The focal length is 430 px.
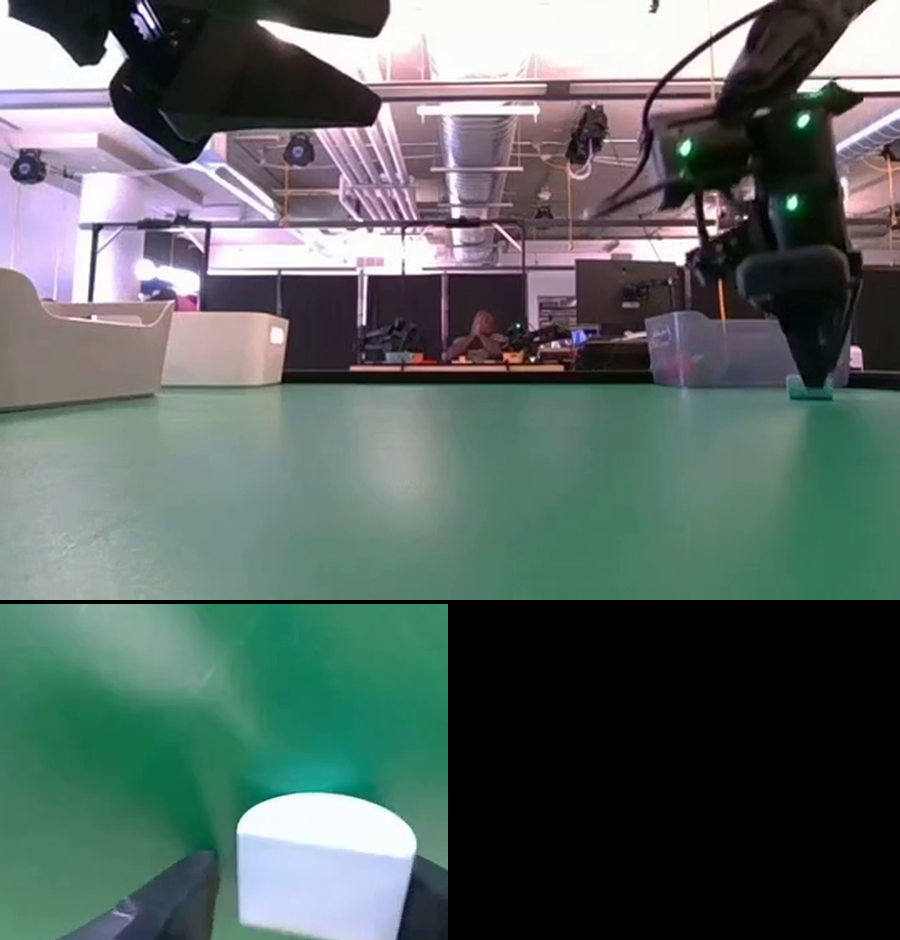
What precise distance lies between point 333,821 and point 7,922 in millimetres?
93

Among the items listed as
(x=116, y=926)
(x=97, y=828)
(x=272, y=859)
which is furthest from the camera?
(x=97, y=828)

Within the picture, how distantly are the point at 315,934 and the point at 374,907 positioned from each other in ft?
0.05

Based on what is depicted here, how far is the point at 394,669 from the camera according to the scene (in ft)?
0.30

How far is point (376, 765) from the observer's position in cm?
10.2

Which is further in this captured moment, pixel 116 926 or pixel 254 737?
pixel 254 737

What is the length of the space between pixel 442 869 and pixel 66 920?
0.10 m

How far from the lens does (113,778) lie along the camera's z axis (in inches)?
4.07

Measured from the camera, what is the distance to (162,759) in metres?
0.10

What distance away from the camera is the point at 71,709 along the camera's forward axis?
9.7 cm

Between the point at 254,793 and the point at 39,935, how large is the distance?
73mm

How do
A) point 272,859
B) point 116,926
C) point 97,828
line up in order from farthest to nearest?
1. point 97,828
2. point 272,859
3. point 116,926

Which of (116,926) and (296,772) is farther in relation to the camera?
(296,772)

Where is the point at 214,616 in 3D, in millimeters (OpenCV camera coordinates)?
(-2, -32, 89)

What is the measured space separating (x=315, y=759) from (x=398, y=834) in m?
0.03

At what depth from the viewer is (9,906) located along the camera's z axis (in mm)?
118

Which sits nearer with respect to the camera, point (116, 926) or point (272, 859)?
point (116, 926)

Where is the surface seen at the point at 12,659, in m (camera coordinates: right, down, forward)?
(-0.043, -0.023, 0.093)

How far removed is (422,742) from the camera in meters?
0.10

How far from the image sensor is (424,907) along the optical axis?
3.11 inches

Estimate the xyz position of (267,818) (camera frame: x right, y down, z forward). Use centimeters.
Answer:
(0.9, 1.0, 8.9)

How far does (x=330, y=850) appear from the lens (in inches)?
3.25
